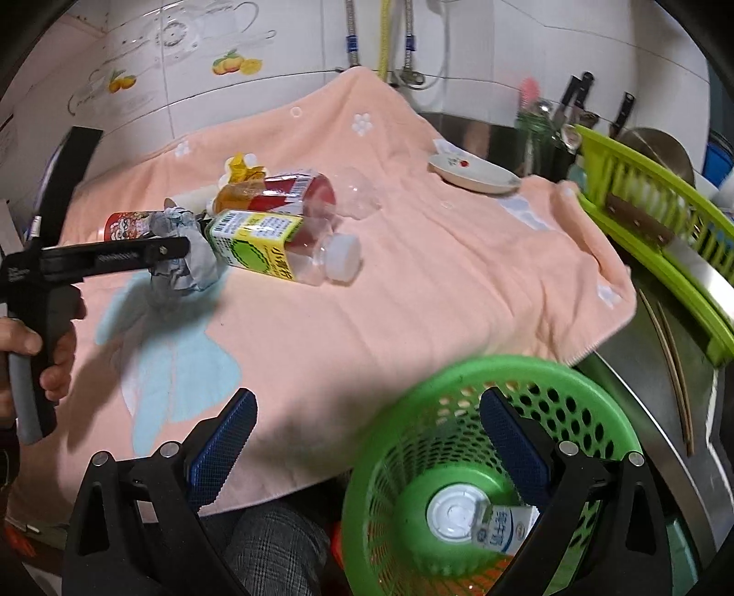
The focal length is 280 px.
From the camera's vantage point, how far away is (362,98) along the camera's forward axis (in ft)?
1.402

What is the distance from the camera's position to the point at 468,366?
0.743 feet

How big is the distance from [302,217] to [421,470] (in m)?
0.353

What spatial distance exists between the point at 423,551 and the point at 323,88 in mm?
807

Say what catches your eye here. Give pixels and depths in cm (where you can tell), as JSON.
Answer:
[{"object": "white dish", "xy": [473, 172], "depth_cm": 50.3}, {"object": "green basket", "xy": [500, 381]}]

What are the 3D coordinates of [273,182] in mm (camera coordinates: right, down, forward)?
(-100, -139, 269)

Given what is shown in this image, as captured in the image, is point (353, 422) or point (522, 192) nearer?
point (353, 422)

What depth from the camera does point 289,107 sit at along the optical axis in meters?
0.444

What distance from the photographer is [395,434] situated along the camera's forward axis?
199mm

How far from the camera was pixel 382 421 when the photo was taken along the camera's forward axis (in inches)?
7.93

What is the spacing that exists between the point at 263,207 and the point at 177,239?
10.4cm

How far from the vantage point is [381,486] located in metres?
0.195

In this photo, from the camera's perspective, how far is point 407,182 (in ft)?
1.406

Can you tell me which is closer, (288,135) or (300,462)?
(300,462)

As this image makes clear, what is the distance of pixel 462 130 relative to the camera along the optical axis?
573 millimetres

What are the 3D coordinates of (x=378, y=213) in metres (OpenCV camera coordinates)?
(0.016, -0.128, 0.353)

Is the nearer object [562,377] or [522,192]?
[562,377]

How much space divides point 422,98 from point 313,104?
29.7 cm
